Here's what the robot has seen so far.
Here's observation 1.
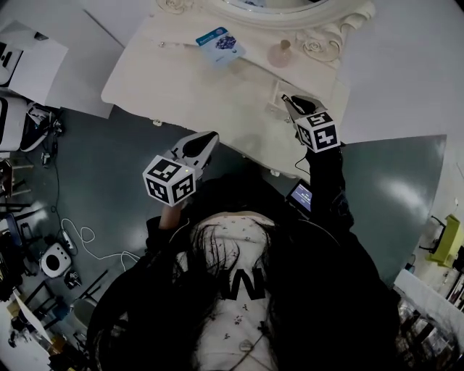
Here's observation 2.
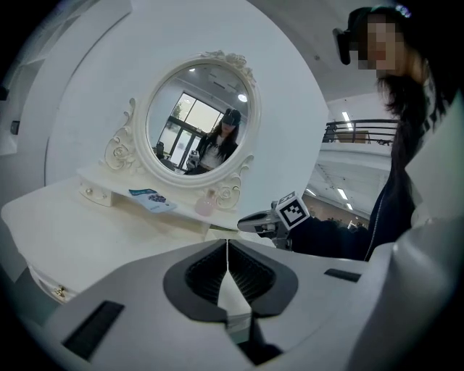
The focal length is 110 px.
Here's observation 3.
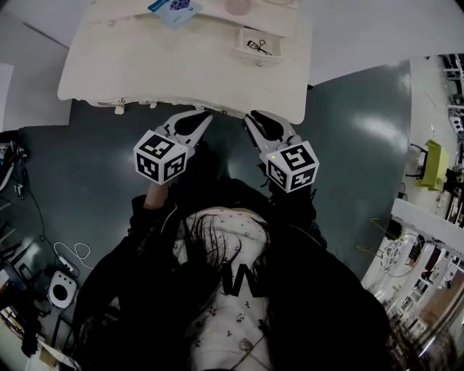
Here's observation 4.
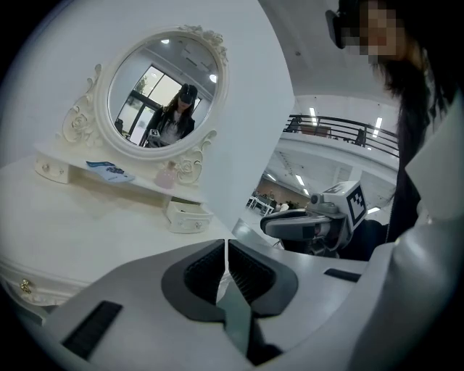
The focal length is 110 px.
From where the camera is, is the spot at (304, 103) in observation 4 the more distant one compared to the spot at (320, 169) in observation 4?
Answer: yes
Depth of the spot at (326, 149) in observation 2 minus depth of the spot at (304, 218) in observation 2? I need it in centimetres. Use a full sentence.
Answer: Along the viewing axis, the spot at (326, 149) in observation 2 lies beyond the spot at (304, 218) in observation 2 by 196.2 centimetres.
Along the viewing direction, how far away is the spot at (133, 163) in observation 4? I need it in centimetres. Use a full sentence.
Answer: From where the picture was taken, the spot at (133, 163) in observation 4 is about 35.1 centimetres away.
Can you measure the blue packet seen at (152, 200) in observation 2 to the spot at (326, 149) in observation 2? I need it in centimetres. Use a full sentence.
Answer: The actual distance between the blue packet seen at (152, 200) in observation 2 and the spot at (326, 149) in observation 2 is close to 342.8 centimetres.
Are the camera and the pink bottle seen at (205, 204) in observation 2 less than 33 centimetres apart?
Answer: no
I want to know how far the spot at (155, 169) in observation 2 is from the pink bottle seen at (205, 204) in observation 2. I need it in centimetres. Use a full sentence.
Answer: As the crow flies, the spot at (155, 169) in observation 2 to the pink bottle seen at (205, 204) in observation 2 is 25.3 centimetres.
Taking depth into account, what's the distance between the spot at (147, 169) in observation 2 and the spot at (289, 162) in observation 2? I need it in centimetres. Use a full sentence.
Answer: The distance from the spot at (147, 169) in observation 2 to the spot at (289, 162) in observation 2 is 77.6 centimetres.
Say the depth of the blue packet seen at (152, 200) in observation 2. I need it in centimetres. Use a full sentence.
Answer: The distance between the camera and the blue packet seen at (152, 200) in observation 2 comes out to 32.8 centimetres.
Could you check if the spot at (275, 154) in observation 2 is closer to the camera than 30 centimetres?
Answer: no
